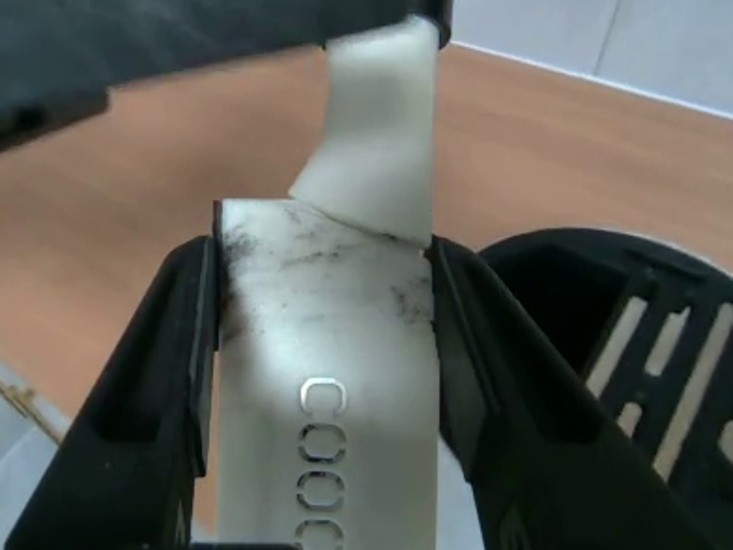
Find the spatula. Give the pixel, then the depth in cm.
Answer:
[328,405], 12.3 cm

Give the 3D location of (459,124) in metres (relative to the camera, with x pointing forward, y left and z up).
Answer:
(0.701, -0.099, 0.168)

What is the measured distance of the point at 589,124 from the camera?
2.272 ft

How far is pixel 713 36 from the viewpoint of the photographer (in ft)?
1.97

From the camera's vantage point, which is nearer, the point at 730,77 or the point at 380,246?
the point at 380,246

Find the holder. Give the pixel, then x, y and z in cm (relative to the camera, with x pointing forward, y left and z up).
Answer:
[655,405], at (25.5, -11.0, -5.0)

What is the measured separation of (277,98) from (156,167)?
0.18m

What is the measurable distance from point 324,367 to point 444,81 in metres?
0.69

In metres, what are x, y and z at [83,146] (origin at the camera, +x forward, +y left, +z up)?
(0.703, 0.346, 0.157)

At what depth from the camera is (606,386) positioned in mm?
260

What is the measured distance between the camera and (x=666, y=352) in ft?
0.88

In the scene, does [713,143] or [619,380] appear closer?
[619,380]

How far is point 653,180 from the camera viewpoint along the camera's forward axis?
2.070 feet

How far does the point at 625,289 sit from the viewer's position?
28.3cm

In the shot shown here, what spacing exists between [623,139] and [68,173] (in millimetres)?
610

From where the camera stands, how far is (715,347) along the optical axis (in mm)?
267

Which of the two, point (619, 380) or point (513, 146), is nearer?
point (619, 380)

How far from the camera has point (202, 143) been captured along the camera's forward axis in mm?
697

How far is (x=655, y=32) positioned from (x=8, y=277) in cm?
67.7
